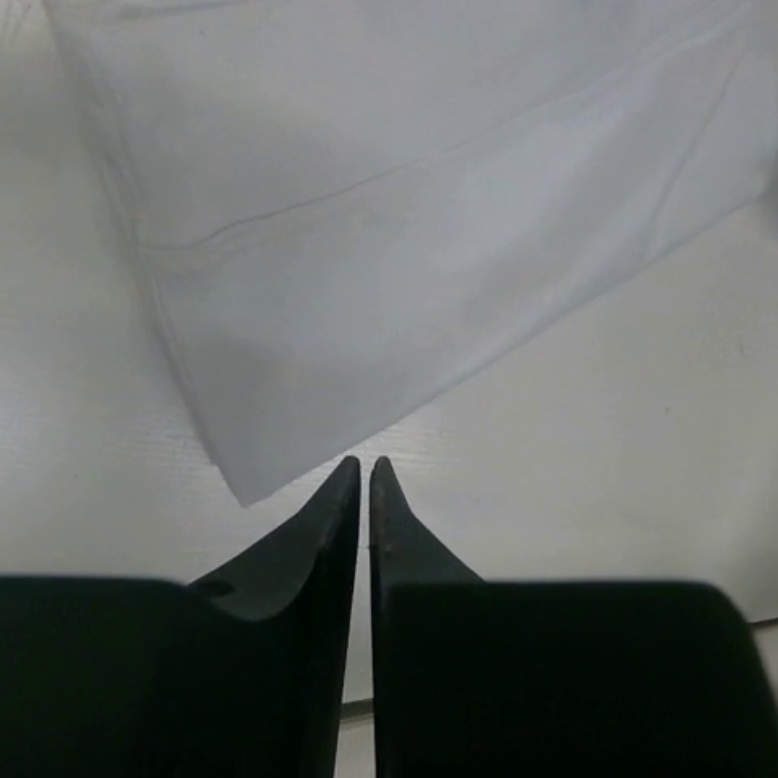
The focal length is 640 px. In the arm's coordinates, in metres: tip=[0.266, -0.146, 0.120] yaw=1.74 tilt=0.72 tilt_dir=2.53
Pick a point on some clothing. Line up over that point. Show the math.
Clothing: pixel (422, 211)
Where the gripper would land: (219, 341)
Gap right in the image ≈ 0.086 m
Gap up in the image ≈ 0.042 m
Image right, in the arm's axes = (cos(yaw), sin(yaw)) = (cos(1.74), sin(1.74)) = (-0.168, 0.986)
Image up, in the arm's axes = (-sin(yaw), cos(yaw)) = (-0.986, -0.168)
Move = gap right · image right + gap up · image up = 0.086 · (-0.168, 0.986) + 0.042 · (-0.986, -0.168) = (-0.056, 0.078) m
Goal = tip + move = (0.266, -0.146) + (-0.056, 0.078) = (0.210, -0.068) m
Length of the move = √((-0.056)² + 0.078²) = 0.096 m
Lined up already (within 0.02 m)? 0.096 ≥ 0.02, so no
